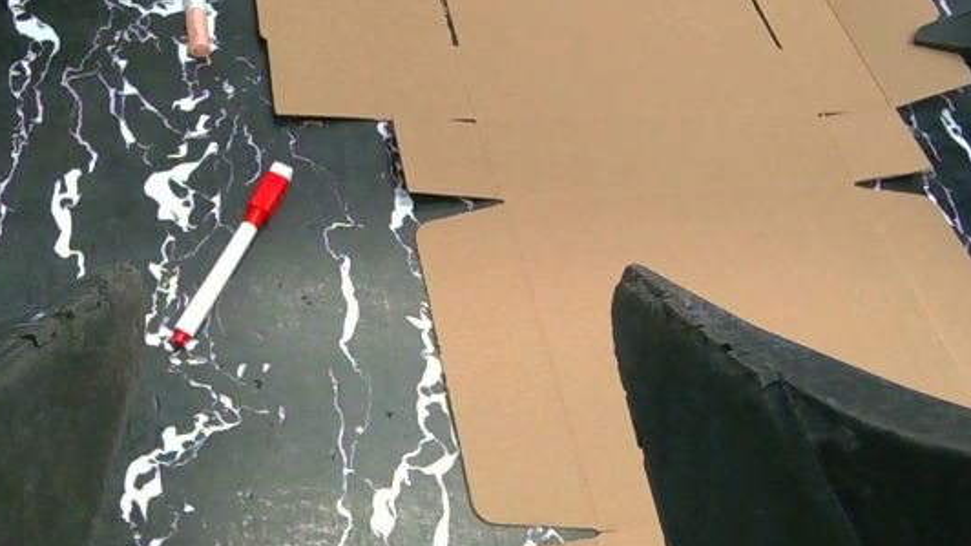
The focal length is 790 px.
Prompt: To measure how far the red-and-white marker pen at (276, 179) is from the gripper, holding the tape's zero end at the red-and-white marker pen at (276, 179), which way would the tape run as seen from the camera, right or left?
Response: Right

Prompt: If something struck the cardboard at (637, 70) on its right as seen in the photo, would the cardboard at (637, 70) move toward the edge or the middle of the frame?
Response: The middle

